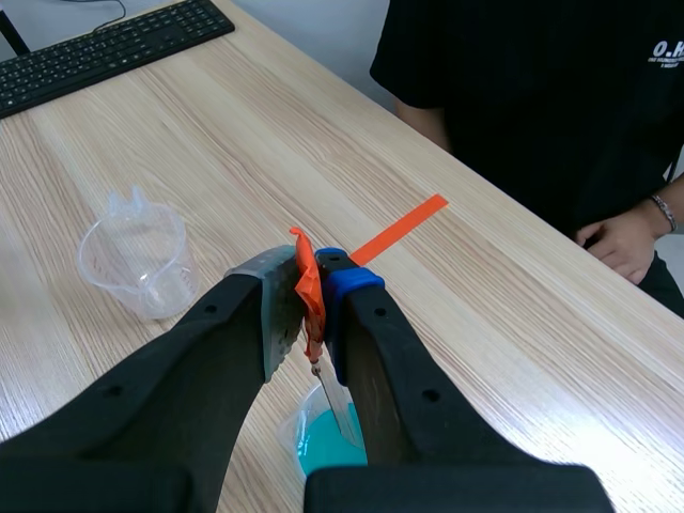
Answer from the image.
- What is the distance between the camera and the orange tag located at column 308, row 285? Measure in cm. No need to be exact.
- 11 cm
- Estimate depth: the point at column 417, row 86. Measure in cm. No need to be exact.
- 61 cm
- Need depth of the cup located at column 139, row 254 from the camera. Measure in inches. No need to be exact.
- 18 in
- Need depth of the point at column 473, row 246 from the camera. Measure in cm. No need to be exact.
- 47 cm
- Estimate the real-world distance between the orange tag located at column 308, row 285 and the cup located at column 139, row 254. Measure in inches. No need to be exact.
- 17 in
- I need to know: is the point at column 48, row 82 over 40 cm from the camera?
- Yes
